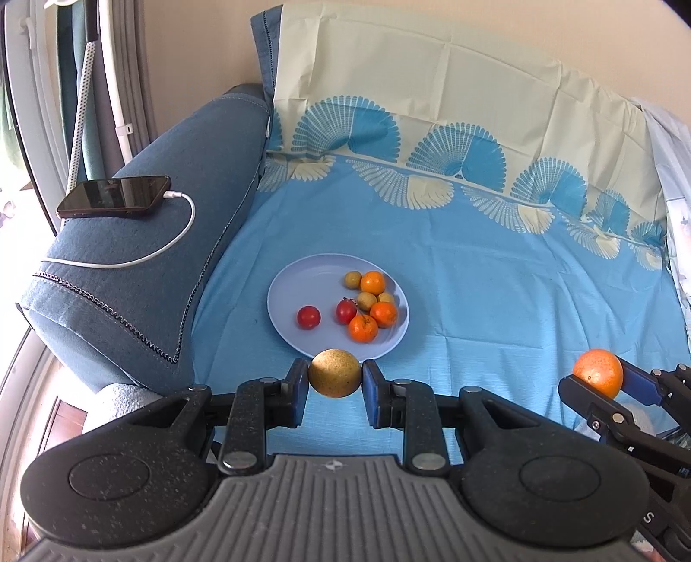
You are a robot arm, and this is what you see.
The picture puts the point at (583, 301) at a depth of 20.9 inches.
Looking at the point at (229, 150) and the point at (416, 391), what sits nearer the lens is the point at (416, 391).
The point at (571, 326) lies at roughly 19.1 inches from the camera.
The scene depth at the point at (169, 49) is 27.0 inches.
The straight-line distance between the point at (416, 391) and the point at (566, 121) is 36.2 inches.
Measured from the camera, the closer of the point at (461, 426) and the point at (566, 121) is the point at (461, 426).
Taking depth into account, the point at (229, 150) and the point at (571, 326) are 27.9 inches apart.
